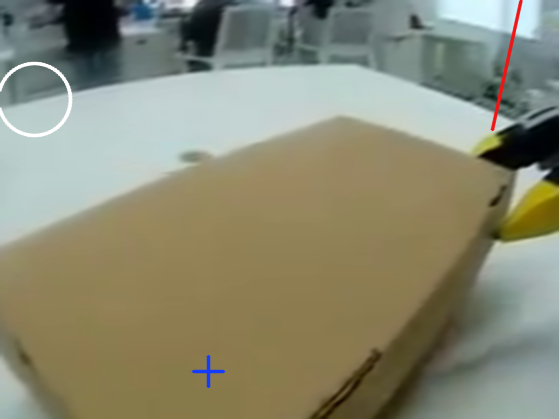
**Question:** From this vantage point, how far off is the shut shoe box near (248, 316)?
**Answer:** 0.128 m

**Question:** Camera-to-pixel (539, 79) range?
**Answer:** 3.809 m

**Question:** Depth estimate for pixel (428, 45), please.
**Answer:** 4.521 m

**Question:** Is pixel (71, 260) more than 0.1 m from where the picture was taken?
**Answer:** yep

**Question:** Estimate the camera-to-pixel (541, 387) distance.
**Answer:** 0.218 m

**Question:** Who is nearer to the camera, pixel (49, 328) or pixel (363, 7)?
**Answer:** pixel (49, 328)

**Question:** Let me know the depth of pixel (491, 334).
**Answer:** 0.260 m

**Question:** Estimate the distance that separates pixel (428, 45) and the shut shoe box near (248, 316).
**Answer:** 5.121 m

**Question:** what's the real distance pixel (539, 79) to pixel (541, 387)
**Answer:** 4.709 m

